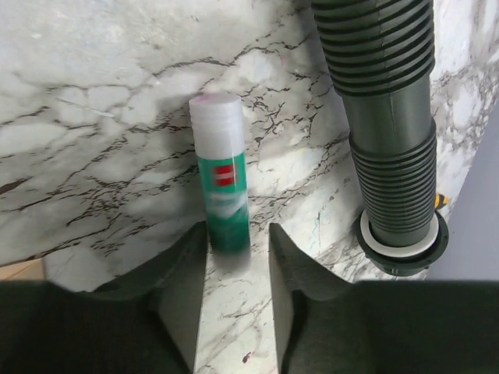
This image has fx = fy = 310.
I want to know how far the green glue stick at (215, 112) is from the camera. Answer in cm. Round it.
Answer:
11 cm
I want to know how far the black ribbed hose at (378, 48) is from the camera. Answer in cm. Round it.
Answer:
12 cm
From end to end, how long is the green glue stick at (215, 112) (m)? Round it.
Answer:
0.07 m
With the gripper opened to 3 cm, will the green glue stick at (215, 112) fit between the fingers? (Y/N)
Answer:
Y
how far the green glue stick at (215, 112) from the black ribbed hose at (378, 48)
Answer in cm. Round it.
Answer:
7 cm
